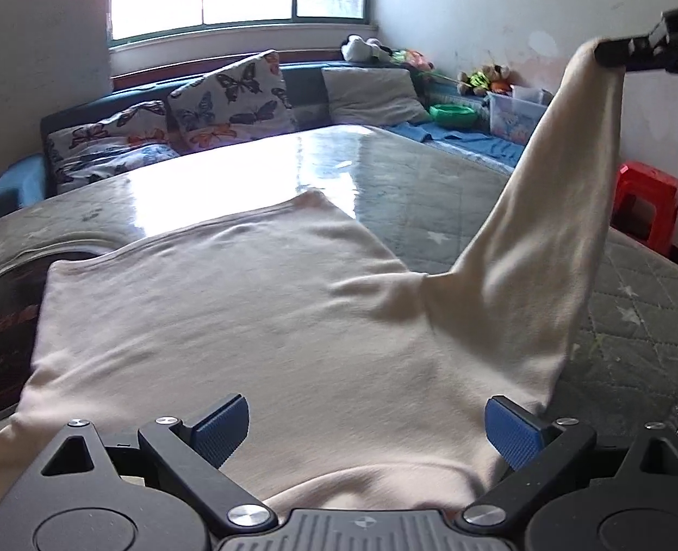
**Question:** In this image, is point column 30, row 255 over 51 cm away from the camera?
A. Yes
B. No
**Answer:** B

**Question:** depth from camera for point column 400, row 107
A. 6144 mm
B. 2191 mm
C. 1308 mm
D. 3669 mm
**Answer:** B

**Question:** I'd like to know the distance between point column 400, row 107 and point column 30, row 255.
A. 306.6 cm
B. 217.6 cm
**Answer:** B

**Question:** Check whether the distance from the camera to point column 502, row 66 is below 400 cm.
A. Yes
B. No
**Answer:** A

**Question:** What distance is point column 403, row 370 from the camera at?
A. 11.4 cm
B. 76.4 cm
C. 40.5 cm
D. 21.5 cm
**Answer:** D

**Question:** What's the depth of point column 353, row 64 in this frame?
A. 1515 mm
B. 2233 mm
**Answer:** B

